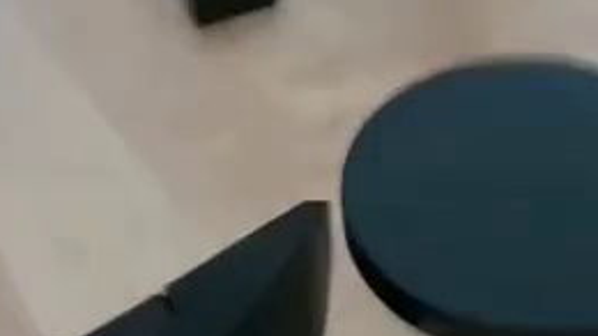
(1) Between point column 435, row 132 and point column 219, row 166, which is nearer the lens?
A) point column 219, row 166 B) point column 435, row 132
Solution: B)
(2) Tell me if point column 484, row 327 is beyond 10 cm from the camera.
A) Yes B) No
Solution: B)
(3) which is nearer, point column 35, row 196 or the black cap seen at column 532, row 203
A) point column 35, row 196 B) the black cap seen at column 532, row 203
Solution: B)
